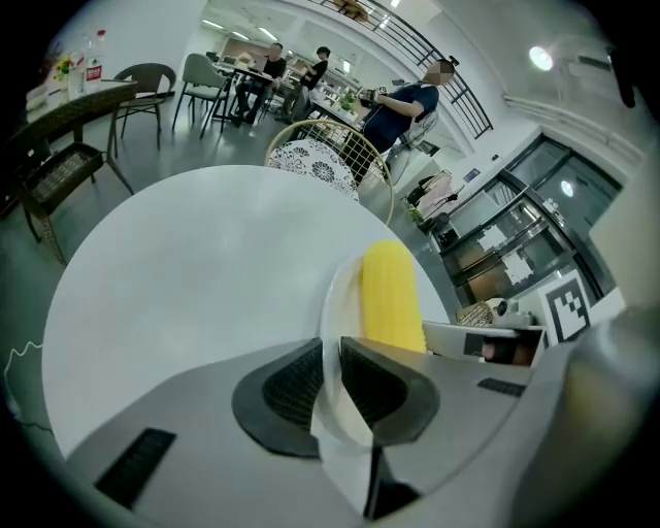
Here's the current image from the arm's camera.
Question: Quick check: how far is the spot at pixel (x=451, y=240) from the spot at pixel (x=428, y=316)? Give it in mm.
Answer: 4332

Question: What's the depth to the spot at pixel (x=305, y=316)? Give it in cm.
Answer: 12.6

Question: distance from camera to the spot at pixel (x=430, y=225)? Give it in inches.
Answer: 141.0

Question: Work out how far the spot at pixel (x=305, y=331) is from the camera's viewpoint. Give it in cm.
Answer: 11.9

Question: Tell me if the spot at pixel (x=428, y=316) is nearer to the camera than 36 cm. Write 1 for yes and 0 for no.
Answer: 1

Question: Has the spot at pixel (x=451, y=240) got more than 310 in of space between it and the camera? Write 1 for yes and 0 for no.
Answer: 0

